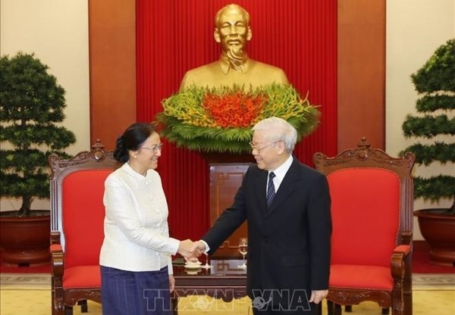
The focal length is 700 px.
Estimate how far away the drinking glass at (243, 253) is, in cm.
415.6
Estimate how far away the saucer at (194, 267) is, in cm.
406.2
